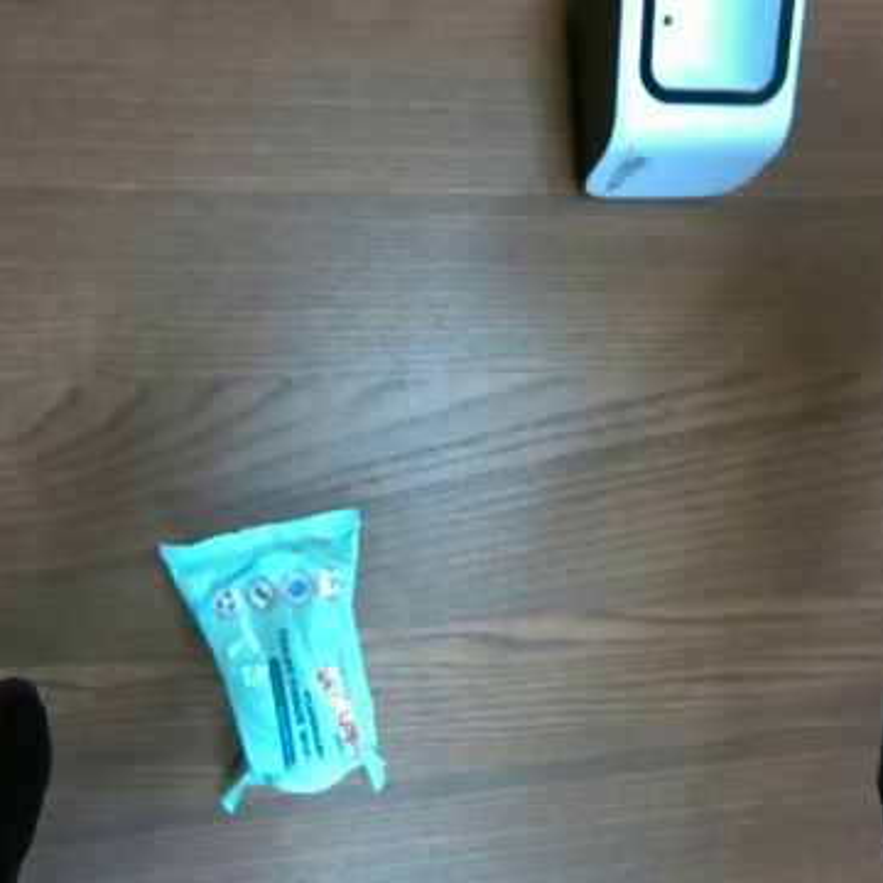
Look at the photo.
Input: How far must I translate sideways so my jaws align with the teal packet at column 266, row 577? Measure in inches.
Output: 3.2 to the left
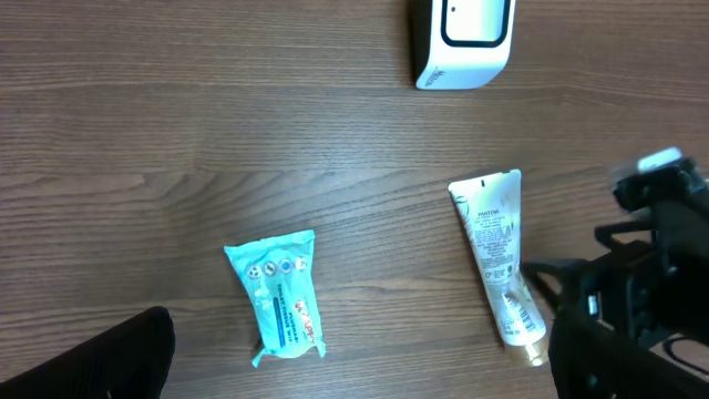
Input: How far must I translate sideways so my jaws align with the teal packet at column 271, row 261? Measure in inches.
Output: 3.2 to the left
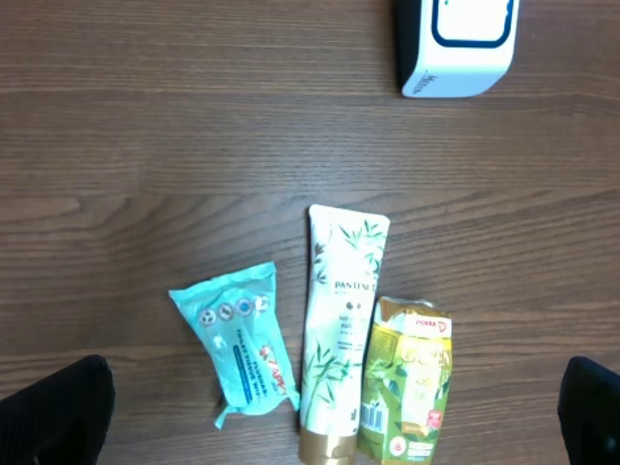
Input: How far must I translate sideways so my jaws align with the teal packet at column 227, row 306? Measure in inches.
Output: 3.2 to the left
